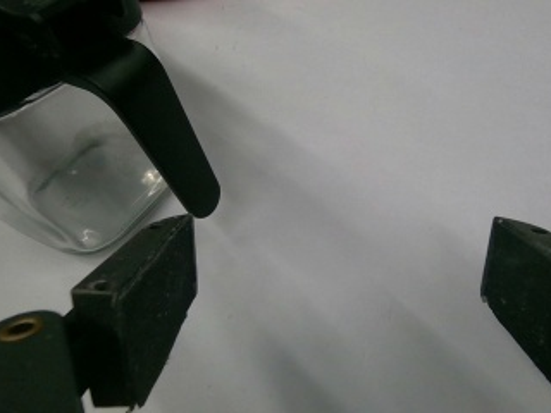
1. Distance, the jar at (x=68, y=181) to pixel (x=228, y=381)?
8.7 cm
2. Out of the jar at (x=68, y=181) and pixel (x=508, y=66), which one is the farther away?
Pixel (x=508, y=66)
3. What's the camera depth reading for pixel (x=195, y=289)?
9.9 cm
